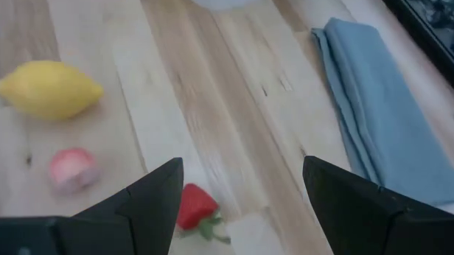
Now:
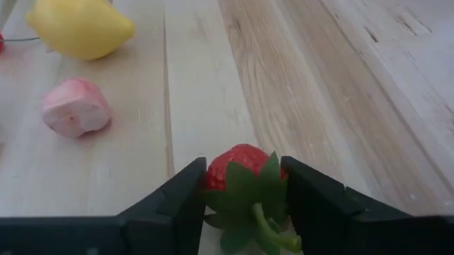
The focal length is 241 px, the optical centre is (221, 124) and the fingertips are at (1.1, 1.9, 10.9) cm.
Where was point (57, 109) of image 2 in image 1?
[72, 178]
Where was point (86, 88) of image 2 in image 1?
[87, 159]
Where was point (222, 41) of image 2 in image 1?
[170, 93]
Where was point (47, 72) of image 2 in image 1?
[15, 129]
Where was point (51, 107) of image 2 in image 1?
[67, 178]
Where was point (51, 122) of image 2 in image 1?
[63, 187]
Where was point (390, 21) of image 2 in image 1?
[273, 81]
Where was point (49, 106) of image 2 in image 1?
[64, 176]
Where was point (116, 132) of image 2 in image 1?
[104, 181]
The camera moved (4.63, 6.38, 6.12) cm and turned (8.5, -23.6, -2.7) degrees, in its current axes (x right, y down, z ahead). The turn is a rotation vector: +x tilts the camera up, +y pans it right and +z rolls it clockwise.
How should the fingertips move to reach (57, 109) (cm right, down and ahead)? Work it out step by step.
Same point in image 1: (72, 178)
Lens distortion: small
With the camera's turn undone = (72, 178) rotated by (-8.5, 23.6, 2.7) degrees = (181, 202)
Disparity in x = 181 - 57 = 124 px
Pixels from centre = 181 - 221 = -40 px
Depth = (focal length * move right - pixels from centre * move ahead) / disparity = (241 * 4.63 - (-40) * 6.12) / 124 = (1115.83 - (-244.8)) / 124 = 1360.63 / 124 = 11.0 cm
Right of the camera = (x - centre x) * depth / focal length = (57 - 221) * 11.0 / 241 = -7.5 cm
Down from the camera = (y - centre y) * depth / focal length = (109 - 124) * 11.0 / 241 = -0.7 cm
From the fingertips = (right, down, depth) - fingertips = (-7.5, -0.7, 11.0) - (1.1, 1.9, 10.9) = (-8.6, -2.6, 0.1) cm
If I closed now, would that point be between the fingertips? no
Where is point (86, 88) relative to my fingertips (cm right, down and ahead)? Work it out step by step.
Same point in image 1: (87, 159)
Lens distortion: small
With the camera's turn undone = (87, 159) rotated by (-8.5, 23.6, 2.7) degrees = (194, 187)
Disparity in x = 194 - 86 = 108 px
Pixels from centre = 194 - 221 = -27 px
Depth = (focal length * move right - pixels from centre * move ahead) / disparity = (241 * 4.63 - (-27) * 6.12) / 108 = (1115.83 - (-165.24)) / 108 = 1281.07 / 108 = 11.9 cm
Right of the camera = (x - centre x) * depth / focal length = (86 - 221) * 11.9 / 241 = -6.7 cm
Down from the camera = (y - centre y) * depth / focal length = (88 - 124) * 11.9 / 241 = -1.8 cm
From the fingertips = (right, down, depth) - fingertips = (-6.7, -1.8, 11.9) - (1.1, 1.9, 10.9) = (-7.8, -3.7, 1.0) cm
If I closed now, would that point be between the fingertips? no
